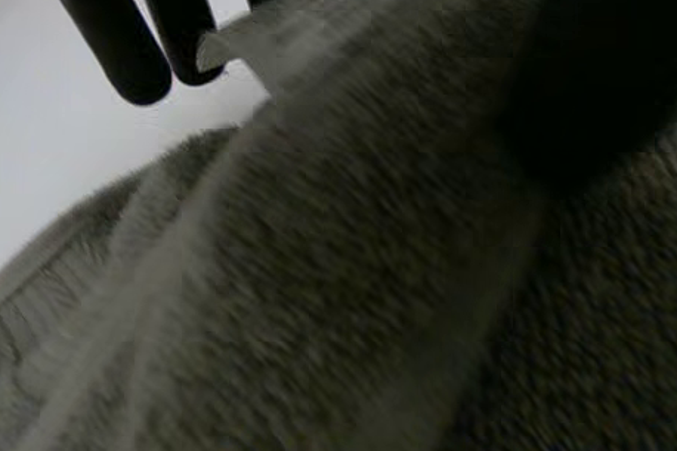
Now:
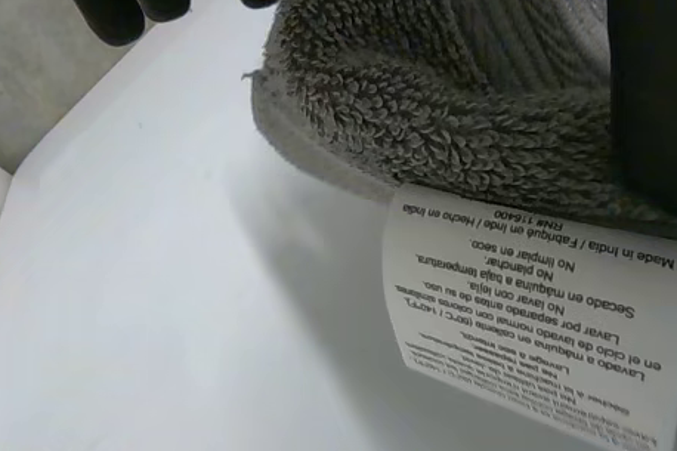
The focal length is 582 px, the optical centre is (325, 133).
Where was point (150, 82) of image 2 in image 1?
out of view
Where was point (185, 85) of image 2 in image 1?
out of view
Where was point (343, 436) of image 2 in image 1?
out of view
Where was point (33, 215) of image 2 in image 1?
out of view
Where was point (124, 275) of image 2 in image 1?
out of view
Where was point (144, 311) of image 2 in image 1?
out of view
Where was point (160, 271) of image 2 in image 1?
out of view
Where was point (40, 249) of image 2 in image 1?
out of view
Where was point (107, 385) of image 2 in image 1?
out of view
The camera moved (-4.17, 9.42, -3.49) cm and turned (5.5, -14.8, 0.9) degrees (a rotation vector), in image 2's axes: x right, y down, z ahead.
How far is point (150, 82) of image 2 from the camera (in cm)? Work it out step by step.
Match in image 1: out of view, so can't triangulate
Depth ~ 53.2 cm
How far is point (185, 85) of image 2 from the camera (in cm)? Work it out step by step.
Match in image 1: out of view, so can't triangulate
Depth ~ 46.4 cm
